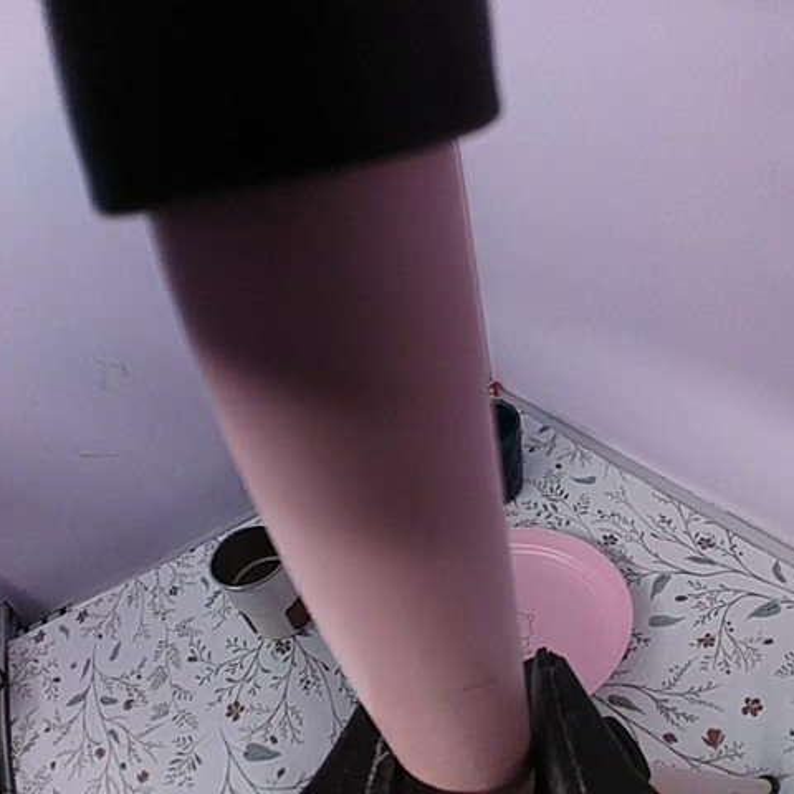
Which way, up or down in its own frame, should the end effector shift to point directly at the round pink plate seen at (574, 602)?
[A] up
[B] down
B
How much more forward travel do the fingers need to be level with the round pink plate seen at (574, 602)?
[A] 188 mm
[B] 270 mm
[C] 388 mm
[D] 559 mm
B
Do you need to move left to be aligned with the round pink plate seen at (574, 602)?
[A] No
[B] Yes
A
